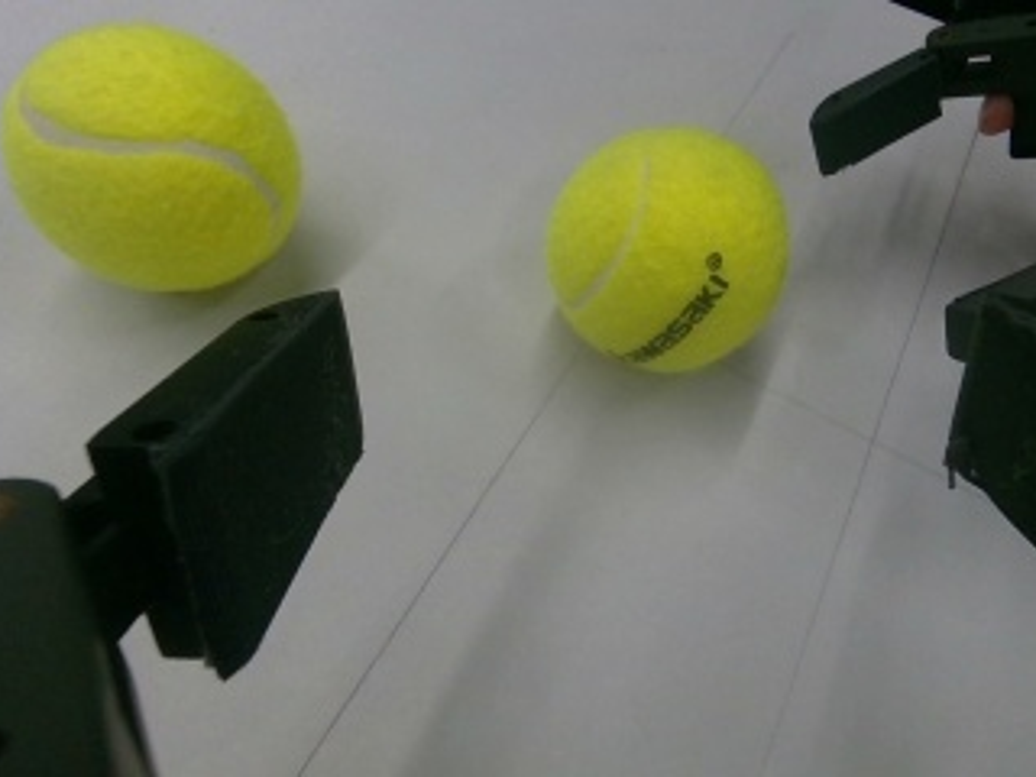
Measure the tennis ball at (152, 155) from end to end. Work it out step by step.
Actual size: about 6.2 cm
Edge pixels: (60, 248), (241, 67)
Size in the image = sqrt((241 - 60)^2 + (248 - 67)^2) = 256 px
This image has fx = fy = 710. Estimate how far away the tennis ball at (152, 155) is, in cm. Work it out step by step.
Distance from the camera = focal length * actual size / size in the image = 710 * 6.2 / 256 = 17.2 cm
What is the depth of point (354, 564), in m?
0.17
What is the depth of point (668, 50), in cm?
30.3
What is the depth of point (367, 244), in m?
0.22
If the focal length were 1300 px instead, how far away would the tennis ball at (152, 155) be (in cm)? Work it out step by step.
Distance from the camera = focal length * actual size / size in the image = 1300 * 6.2 / 256 = 31.5 cm
